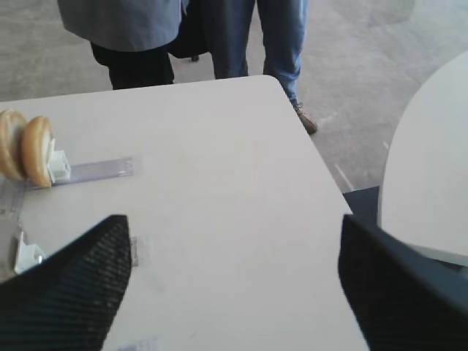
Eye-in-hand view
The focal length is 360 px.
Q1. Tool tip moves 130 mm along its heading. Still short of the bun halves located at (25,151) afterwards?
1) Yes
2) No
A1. 1) Yes

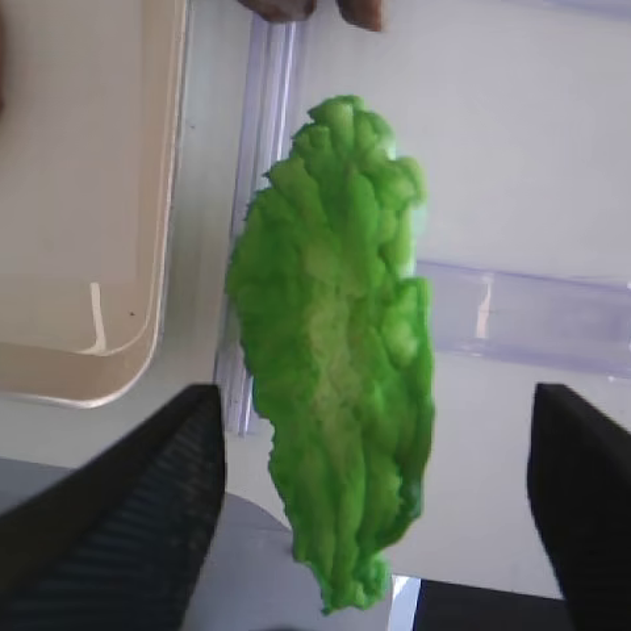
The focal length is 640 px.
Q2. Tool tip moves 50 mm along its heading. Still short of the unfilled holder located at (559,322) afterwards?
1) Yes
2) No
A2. 1) Yes

